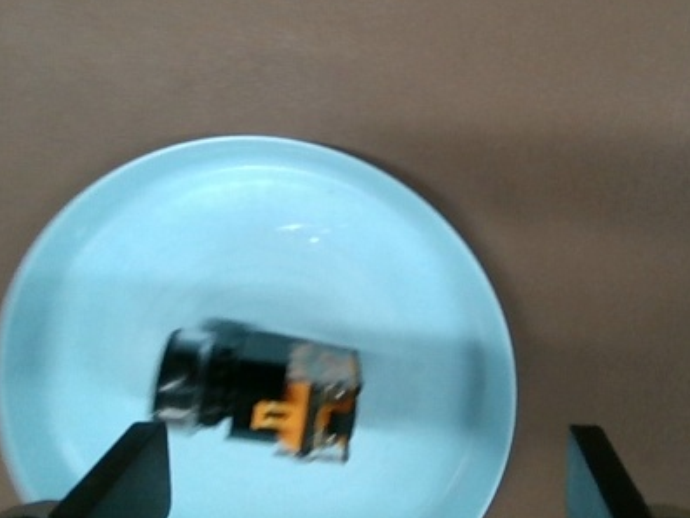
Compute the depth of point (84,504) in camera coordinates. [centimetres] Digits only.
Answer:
12.5
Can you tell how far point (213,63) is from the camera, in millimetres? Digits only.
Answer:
246
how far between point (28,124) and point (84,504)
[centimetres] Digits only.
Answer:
17.7
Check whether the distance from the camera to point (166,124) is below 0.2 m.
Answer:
Nope
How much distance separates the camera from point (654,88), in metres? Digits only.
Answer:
0.230
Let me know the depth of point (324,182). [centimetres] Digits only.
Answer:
24.0
